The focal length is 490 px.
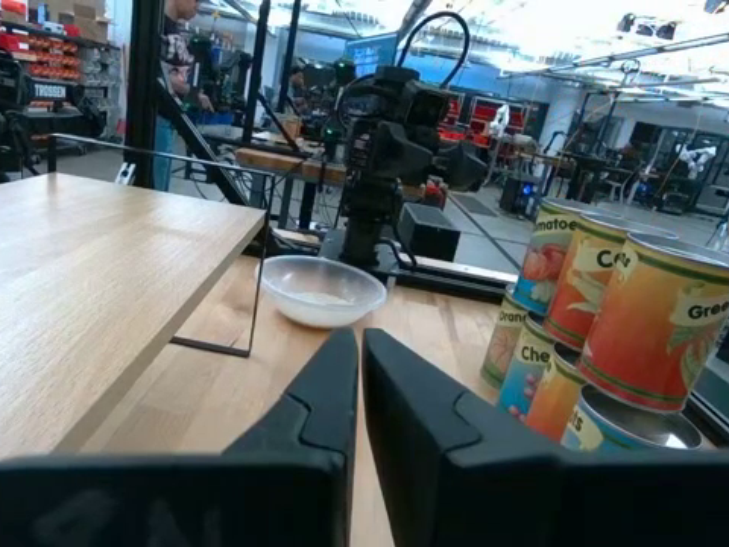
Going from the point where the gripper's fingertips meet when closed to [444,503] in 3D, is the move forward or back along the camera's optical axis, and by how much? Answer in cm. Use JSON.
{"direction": "back", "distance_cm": 5.0}

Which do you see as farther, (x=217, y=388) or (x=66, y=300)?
(x=217, y=388)

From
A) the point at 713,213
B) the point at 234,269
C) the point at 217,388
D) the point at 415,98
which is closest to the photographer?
the point at 217,388

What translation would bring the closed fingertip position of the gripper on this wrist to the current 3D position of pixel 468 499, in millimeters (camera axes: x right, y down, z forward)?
(11, 5, -57)

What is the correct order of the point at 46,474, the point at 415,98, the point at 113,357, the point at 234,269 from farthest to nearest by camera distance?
1. the point at 234,269
2. the point at 415,98
3. the point at 113,357
4. the point at 46,474

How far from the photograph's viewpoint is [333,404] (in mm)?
70

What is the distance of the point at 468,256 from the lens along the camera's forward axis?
4.170 meters

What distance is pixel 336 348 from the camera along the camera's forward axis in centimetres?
9.2

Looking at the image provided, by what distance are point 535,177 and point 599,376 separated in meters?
5.531

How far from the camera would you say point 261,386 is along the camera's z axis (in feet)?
1.422

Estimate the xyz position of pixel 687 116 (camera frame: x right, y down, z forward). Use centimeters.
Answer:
(325.8, -159.9, 530.6)

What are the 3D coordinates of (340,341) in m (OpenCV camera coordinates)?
(-0.005, 0.013, 0.098)

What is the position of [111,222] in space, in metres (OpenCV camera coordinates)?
(-0.167, -0.034, 0.310)

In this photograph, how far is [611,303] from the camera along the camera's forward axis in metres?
0.329

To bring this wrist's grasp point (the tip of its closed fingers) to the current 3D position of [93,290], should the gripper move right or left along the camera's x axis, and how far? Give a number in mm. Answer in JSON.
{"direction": "left", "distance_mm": 120}

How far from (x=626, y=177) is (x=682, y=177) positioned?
507 mm

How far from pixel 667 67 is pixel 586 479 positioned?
631.6cm

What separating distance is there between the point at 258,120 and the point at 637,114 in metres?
4.473

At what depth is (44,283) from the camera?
8.02 inches

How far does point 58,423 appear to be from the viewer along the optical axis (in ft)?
0.419

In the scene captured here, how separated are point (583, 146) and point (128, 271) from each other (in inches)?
228.55

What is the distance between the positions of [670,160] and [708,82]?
32.41 inches

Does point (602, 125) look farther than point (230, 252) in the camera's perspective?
Yes

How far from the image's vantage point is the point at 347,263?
760mm

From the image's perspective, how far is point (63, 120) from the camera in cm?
365.7

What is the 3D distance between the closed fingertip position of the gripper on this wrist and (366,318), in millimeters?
510

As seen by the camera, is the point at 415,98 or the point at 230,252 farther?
the point at 415,98
